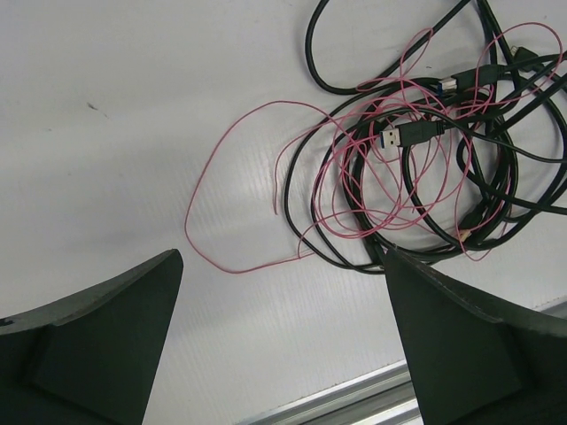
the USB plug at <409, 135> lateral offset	Right: 3.7 in.
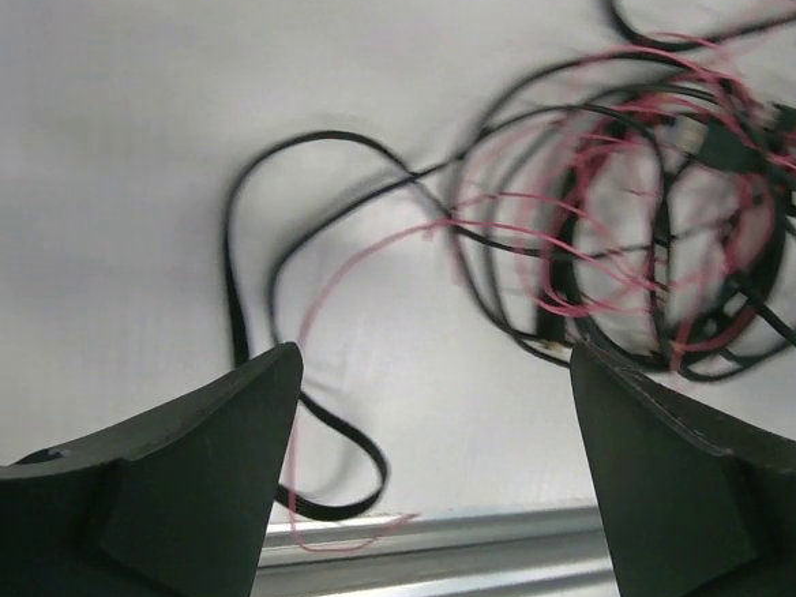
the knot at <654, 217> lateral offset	Right: 4.5 in.
